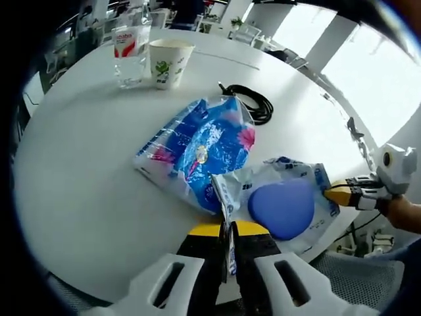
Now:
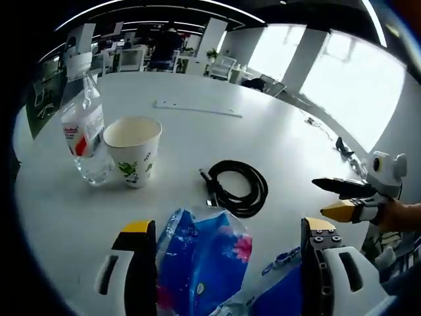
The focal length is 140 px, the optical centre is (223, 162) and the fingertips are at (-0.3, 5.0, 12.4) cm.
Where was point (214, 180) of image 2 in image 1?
[229, 91]
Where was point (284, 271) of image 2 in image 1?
[284, 175]
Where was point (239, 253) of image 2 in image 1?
[242, 140]
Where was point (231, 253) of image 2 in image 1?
[234, 137]
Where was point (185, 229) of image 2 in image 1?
[199, 112]
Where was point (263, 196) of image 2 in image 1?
[269, 115]
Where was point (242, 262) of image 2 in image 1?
[244, 148]
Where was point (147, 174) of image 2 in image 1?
[175, 77]
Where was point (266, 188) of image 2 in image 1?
[272, 112]
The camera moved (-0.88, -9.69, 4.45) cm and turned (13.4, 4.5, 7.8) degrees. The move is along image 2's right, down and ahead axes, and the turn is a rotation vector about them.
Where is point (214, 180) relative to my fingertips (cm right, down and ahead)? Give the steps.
Same point in image 1: (229, 91)
Lens distortion: too large to triangulate
Depth by eye: about 20.4 cm
Right of the camera = (x - centre x) * depth / focal length = (214 - 223) * 20.4 / 140 = -1.3 cm
Down from the camera = (y - centre y) * depth / focal length = (180 - 162) * 20.4 / 140 = 2.6 cm
From the fingertips = (right, down, depth) - fingertips = (-1.3, 2.6, 20.4) - (-0.3, 5.0, 12.4) = (-1.0, -2.4, 8.0) cm
Is that point where the fingertips would close? no
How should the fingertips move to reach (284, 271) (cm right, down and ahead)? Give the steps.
Same point in image 1: (284, 175)
Lens distortion: too large to triangulate
Depth by eye: about 13.4 cm
Right of the camera: about 8.4 cm
Down from the camera: about 15.0 cm
From the fingertips = (right, down, depth) - fingertips = (8.4, 15.0, 13.4) - (-0.3, 5.0, 12.4) = (8.7, 10.0, 1.0) cm
Is that point where the fingertips would close? no
